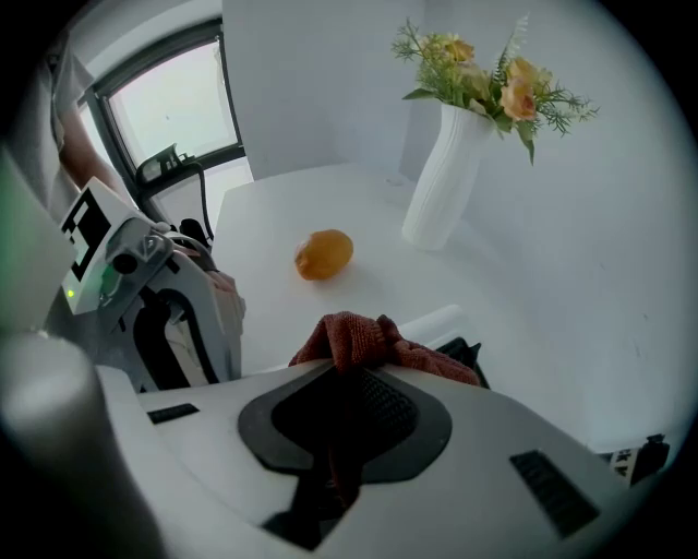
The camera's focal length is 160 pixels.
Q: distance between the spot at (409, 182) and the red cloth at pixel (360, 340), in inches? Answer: Estimated: 21.1 inches.
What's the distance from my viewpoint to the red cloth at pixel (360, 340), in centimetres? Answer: The camera is 9.8 centimetres from the red cloth at pixel (360, 340).
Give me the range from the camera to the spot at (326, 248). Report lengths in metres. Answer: 0.226 metres from the camera.
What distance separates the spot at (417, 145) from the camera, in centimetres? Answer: That's 85.5 centimetres.
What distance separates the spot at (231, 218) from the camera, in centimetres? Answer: About 36.6 centimetres.
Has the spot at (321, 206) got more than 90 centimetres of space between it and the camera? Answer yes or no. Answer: no
